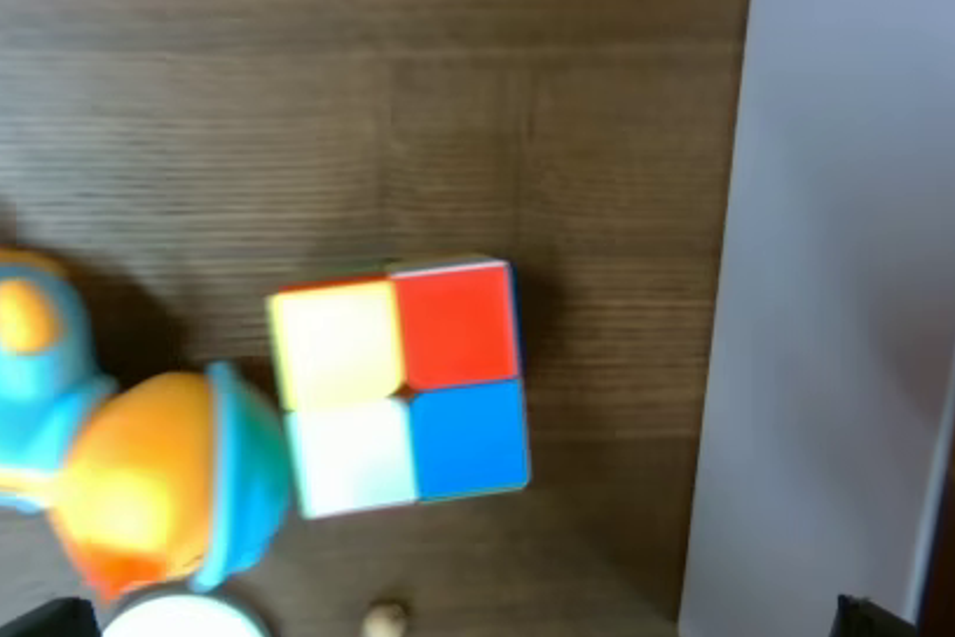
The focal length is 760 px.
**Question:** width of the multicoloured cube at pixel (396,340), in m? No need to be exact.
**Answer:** The width across the multicoloured cube at pixel (396,340) works out to 0.05 metres.

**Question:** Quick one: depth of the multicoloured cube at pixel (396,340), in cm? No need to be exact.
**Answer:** Relative to the camera, the multicoloured cube at pixel (396,340) sits at a depth of 16 centimetres.

